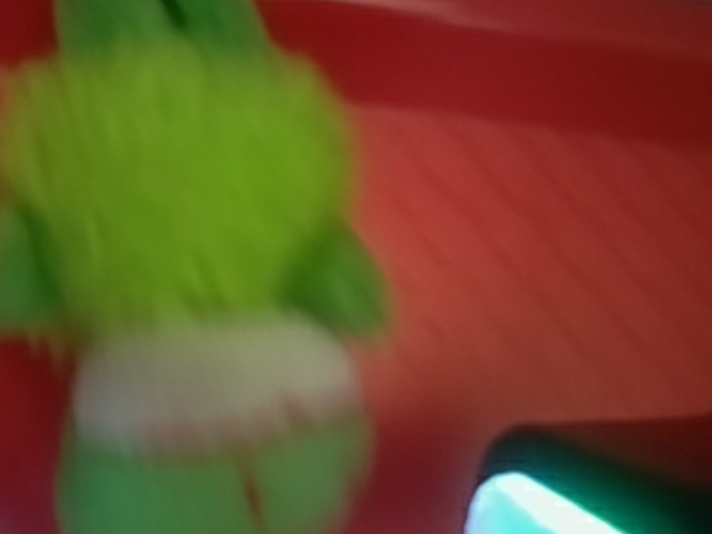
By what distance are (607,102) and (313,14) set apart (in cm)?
5.1

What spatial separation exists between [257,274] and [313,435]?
1.6 cm

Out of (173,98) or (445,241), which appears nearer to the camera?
(173,98)

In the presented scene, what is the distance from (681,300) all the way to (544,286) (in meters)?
0.026

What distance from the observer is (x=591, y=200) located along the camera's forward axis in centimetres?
11.2

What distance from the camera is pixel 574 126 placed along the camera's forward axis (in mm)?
113

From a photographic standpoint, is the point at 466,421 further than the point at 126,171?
Yes

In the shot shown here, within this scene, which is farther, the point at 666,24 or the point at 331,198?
the point at 666,24

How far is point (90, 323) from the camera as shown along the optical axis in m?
0.059

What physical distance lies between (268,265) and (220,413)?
1.5 centimetres

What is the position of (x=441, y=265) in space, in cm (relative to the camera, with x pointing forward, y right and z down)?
(10.2, 1.3, 0.0)

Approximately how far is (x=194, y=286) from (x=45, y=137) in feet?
0.067

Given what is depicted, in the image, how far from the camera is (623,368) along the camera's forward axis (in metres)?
0.109

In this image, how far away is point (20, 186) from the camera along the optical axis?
0.192 feet

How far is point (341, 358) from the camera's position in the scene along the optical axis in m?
0.066

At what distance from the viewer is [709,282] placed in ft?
0.384

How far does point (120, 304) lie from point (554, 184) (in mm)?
77

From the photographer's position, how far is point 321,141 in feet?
0.221

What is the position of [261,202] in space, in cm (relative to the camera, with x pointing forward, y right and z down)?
(6.3, -0.9, -0.6)

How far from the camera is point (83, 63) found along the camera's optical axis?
0.203ft

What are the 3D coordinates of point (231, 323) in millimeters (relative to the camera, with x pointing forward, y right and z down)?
(60, -12, 5)
